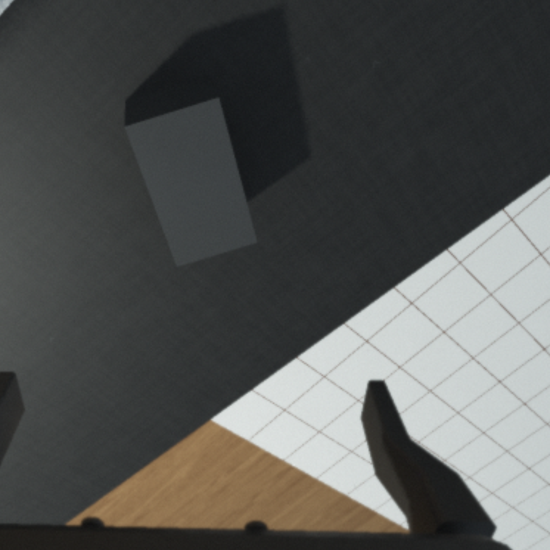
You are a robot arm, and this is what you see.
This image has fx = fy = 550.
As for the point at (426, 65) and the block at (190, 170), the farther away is the point at (426, 65).
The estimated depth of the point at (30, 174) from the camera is thirty-one centimetres.
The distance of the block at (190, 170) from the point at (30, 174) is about ten centimetres.
